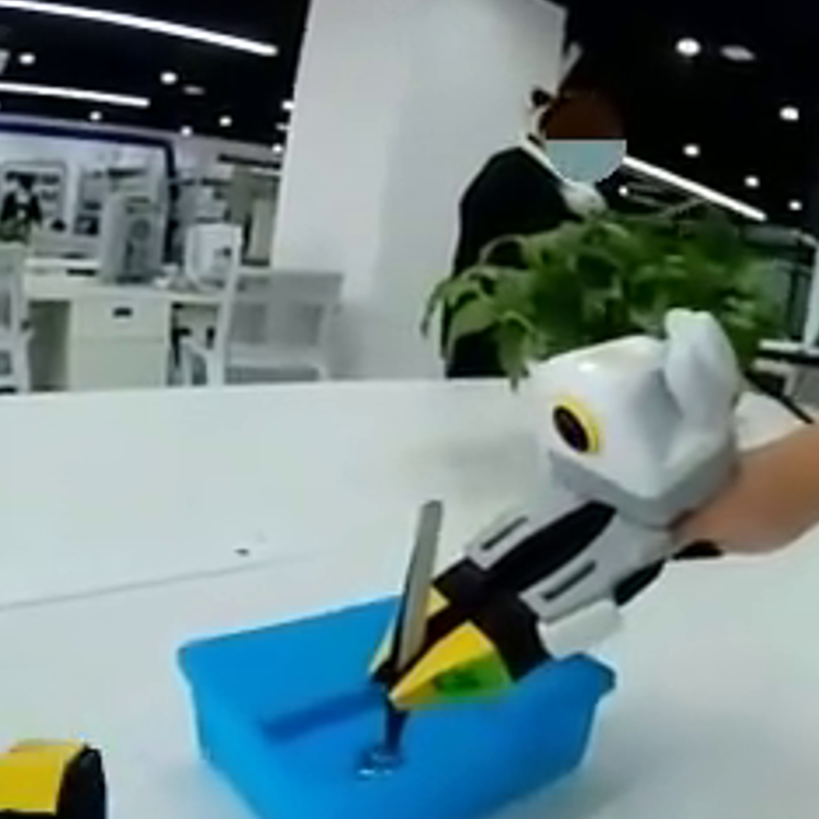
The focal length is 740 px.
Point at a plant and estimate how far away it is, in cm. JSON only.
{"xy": [575, 285], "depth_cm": 78.9}
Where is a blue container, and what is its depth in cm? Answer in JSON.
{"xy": [288, 705], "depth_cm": 33.5}
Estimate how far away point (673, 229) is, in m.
0.836
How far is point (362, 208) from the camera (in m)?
3.372
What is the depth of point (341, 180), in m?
3.487
